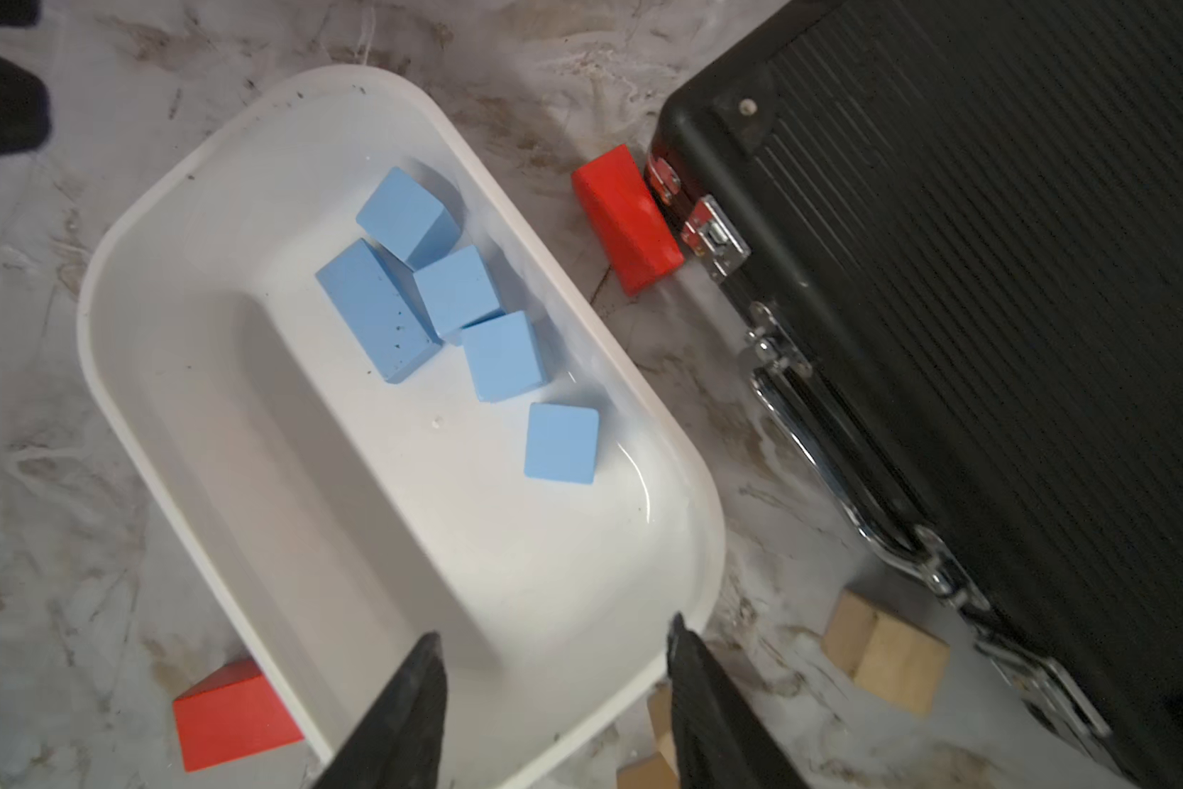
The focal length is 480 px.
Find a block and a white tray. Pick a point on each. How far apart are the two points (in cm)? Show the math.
Block: at (387, 324), depth ≈ 22.4 cm
White tray: at (364, 523), depth ≈ 22.9 cm
Gap across the image ≈ 8.9 cm
Depth gap = 22.9 - 22.4 = 0.5 cm
Straight-line distance = √(gap across the image² + depth gap²) = √(8.9² + 0.5²) = 8.9 cm
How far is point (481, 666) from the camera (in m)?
0.223
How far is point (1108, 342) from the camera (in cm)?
16.7
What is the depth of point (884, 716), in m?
0.218
